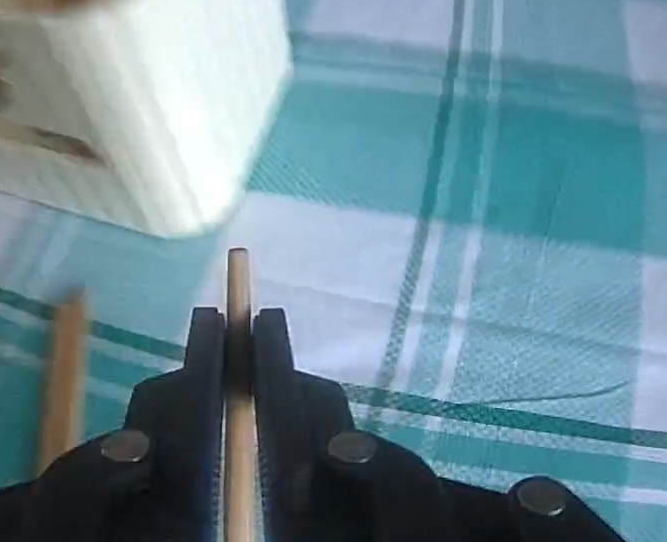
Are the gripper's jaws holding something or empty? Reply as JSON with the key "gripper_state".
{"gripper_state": "holding something"}
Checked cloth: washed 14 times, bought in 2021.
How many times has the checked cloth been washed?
14 times
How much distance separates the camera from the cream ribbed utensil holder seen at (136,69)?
I'd say 6.8 inches.
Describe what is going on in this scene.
A black gripper is holding a thin wooden stick above a green and white checked cloth. Another wooden stick lies on the left, and a pale, cream-coloured object with rounded edges sits at the top left.
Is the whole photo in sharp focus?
No, the image is somewhat soft, and the pale object at the top left is blurry.
